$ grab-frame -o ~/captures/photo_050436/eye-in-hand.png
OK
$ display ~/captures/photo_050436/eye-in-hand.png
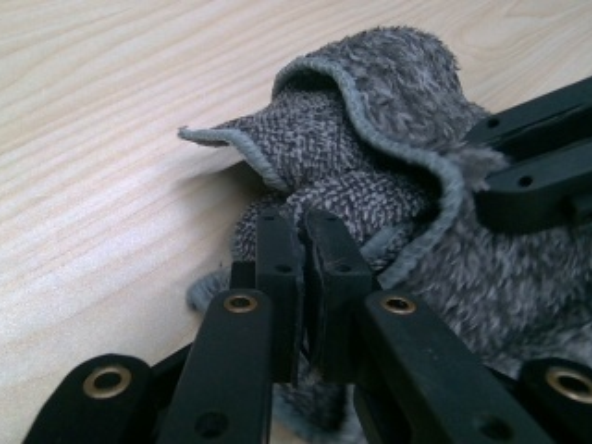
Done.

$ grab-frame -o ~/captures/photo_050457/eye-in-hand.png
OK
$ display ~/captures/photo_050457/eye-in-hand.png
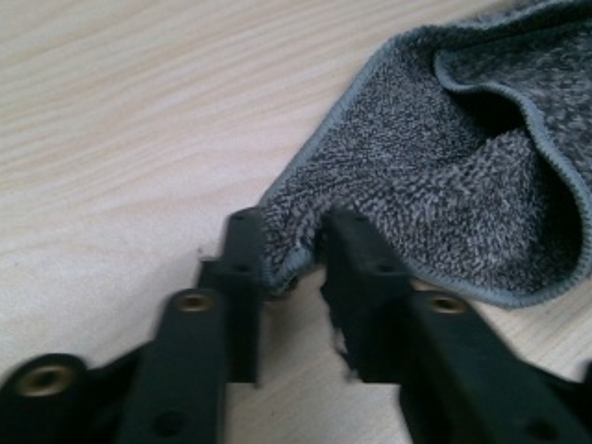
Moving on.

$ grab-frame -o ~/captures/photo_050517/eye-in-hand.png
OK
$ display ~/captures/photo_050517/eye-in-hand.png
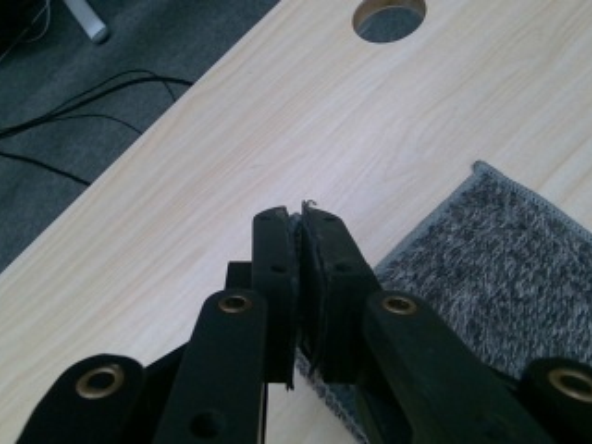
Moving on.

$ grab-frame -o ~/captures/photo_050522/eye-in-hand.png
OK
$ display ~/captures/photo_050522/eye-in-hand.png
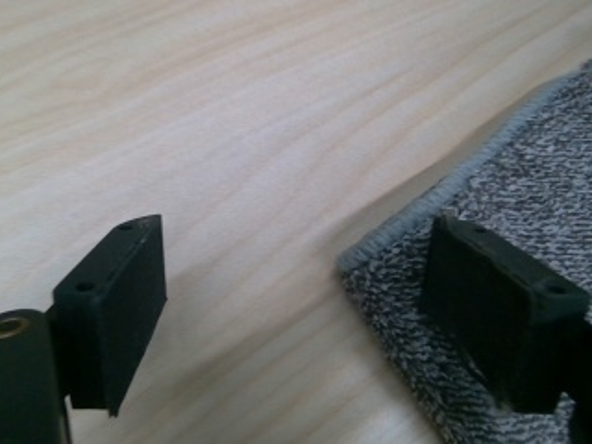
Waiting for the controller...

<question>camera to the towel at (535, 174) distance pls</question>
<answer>Approx. 133 mm</answer>
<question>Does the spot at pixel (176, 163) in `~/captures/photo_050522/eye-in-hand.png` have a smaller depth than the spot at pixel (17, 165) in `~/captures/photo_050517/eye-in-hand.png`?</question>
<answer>Yes</answer>
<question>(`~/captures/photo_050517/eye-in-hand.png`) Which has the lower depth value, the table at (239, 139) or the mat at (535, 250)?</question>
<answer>The mat</answer>
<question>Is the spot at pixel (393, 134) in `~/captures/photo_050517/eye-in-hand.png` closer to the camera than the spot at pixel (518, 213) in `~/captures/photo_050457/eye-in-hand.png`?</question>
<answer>No</answer>
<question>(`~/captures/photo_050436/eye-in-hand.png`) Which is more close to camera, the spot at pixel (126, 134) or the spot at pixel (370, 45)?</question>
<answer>The spot at pixel (370, 45)</answer>
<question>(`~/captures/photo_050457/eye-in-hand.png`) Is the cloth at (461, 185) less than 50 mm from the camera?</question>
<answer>No</answer>
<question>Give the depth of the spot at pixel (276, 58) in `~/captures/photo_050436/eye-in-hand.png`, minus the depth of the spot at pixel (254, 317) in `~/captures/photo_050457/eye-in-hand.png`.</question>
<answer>139 mm</answer>
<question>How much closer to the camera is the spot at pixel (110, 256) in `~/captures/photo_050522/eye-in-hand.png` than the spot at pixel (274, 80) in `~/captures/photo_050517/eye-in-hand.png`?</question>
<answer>224 mm</answer>
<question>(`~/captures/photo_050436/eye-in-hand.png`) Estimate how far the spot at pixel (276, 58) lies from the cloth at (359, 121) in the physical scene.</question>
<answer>Approx. 123 mm</answer>
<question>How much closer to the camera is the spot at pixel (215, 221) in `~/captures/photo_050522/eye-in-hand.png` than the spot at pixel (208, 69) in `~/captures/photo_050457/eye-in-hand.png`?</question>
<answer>49 mm</answer>
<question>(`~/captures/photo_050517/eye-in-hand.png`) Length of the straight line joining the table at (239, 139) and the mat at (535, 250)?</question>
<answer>Approx. 192 mm</answer>
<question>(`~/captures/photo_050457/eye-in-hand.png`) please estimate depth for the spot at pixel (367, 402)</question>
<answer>Approx. 118 mm</answer>
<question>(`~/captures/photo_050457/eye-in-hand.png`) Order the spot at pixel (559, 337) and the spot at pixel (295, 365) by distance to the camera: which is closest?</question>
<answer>The spot at pixel (295, 365)</answer>
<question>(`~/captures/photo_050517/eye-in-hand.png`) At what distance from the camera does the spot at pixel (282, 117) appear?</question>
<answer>Approx. 284 mm</answer>
